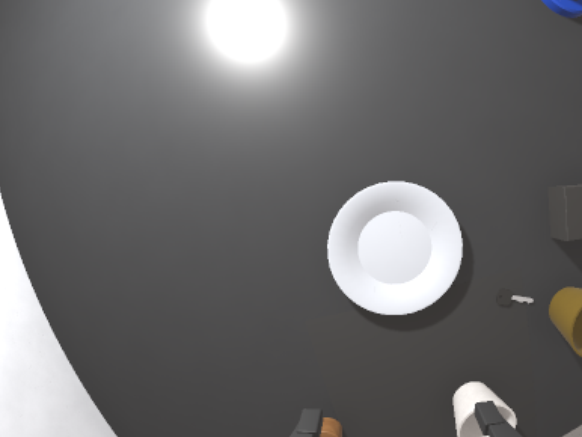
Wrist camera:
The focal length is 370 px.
Query: From where this photo was taken, how far away is the cup seen at (471, 428)?
Result: 385 millimeters
Query: What is the direct line distance between pixel (281, 317) and the key seen at (508, 297)?
Result: 286 millimeters
Query: Give the depth of the key seen at (508, 297) relative to the camera.
Result: 395 millimeters
Query: What distance is the plate seen at (394, 247) from the camera at?
Result: 418 millimeters
Query: What's the range from the camera to pixel (356, 410)?
Result: 447 millimeters
Query: Could you tell me how far apart the plate seen at (394, 247) and pixel (64, 3) really are?
Result: 663 millimeters
Query: I need the actual distance from the cup seen at (471, 428) to pixel (353, 100), not the on-screen one.
Result: 439 millimeters
